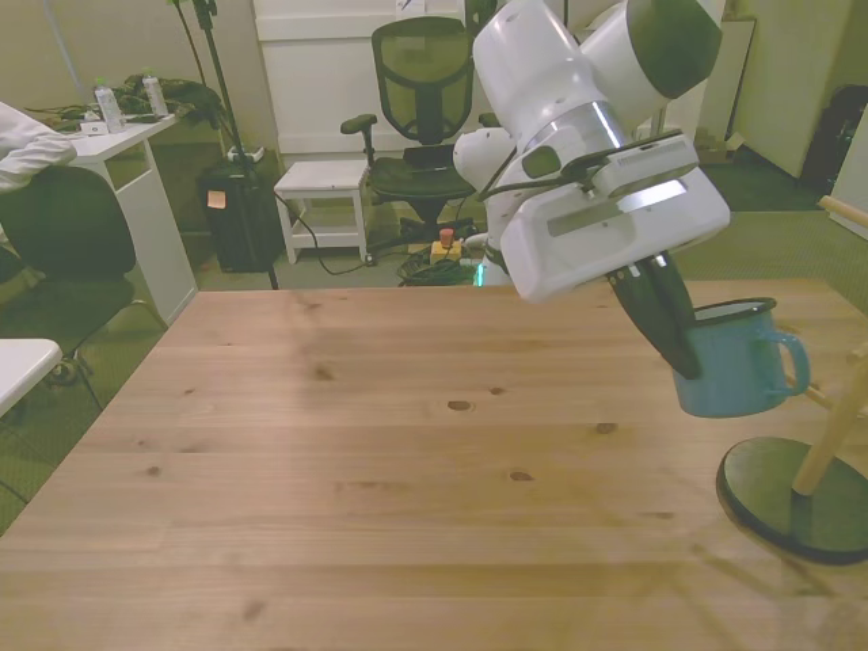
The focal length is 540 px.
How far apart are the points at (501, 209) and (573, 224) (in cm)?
5.8
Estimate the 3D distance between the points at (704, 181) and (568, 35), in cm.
16.8
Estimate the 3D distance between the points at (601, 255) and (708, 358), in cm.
11.4
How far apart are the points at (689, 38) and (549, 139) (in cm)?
14.6
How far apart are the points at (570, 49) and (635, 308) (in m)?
0.218
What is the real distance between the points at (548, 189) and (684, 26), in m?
0.183
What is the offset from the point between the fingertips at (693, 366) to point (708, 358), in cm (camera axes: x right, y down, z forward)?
0.8, -0.7, -0.8
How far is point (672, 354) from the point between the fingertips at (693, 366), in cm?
1.9
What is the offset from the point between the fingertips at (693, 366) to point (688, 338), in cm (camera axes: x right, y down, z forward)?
-0.5, -2.2, -0.2
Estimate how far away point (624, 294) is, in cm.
43.2
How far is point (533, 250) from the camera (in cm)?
39.8
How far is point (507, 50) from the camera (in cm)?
44.4
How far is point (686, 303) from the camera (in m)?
0.424
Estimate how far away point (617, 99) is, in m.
0.482
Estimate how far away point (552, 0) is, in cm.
61.2
